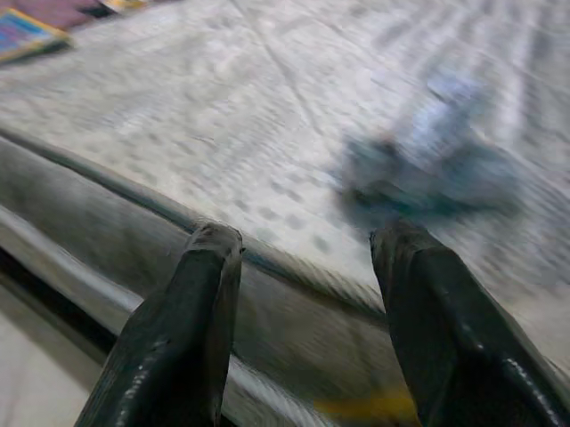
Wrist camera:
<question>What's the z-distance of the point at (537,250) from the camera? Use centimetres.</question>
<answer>15</answer>
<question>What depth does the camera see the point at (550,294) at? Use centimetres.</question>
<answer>14</answer>
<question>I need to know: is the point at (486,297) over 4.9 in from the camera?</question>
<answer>No</answer>
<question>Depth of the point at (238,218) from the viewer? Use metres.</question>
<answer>0.19</answer>
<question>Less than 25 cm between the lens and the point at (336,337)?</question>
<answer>Yes</answer>
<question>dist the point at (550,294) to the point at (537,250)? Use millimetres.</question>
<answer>23</answer>
